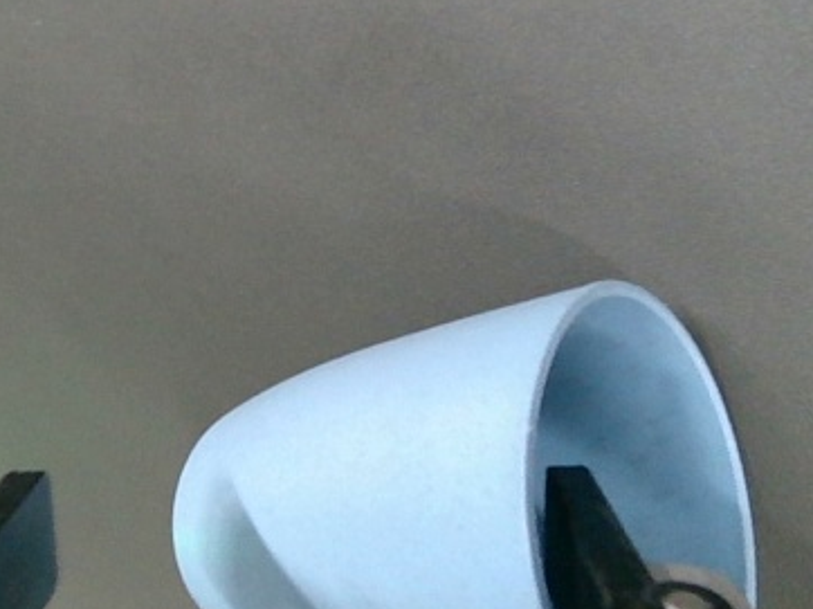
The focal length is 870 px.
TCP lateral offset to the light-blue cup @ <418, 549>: 0.020 meters to the right
